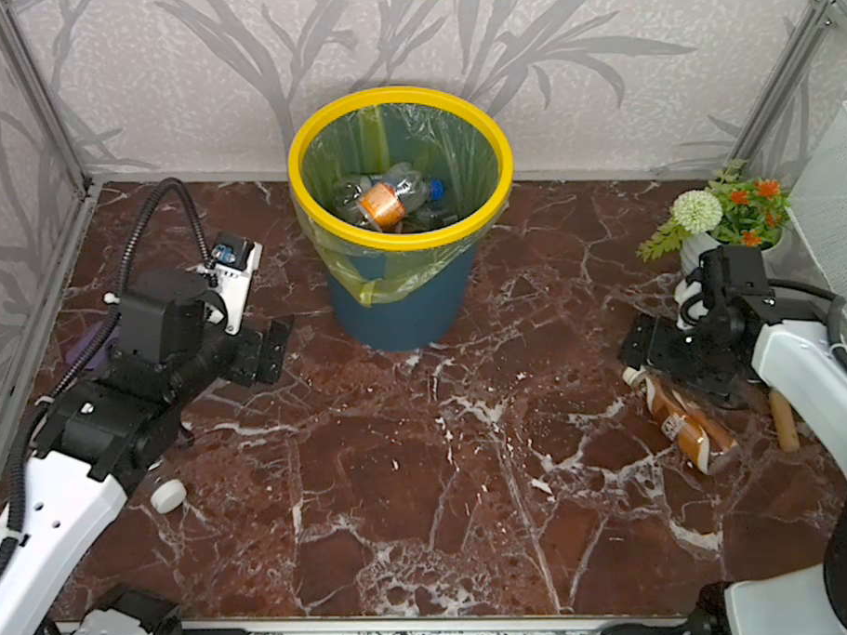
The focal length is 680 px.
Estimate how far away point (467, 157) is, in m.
0.934
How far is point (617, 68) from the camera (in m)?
1.121
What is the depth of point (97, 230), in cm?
117.0
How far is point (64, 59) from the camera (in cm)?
108.9
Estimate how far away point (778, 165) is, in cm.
116.3
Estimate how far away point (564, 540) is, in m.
0.844
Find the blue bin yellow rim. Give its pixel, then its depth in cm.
(393, 291), 82.5 cm
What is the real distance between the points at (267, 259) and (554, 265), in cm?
47.2
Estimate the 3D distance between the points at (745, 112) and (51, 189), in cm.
122.1
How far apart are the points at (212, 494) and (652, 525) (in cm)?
55.6
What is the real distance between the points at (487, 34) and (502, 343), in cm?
47.9
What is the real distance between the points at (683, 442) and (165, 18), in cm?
95.0
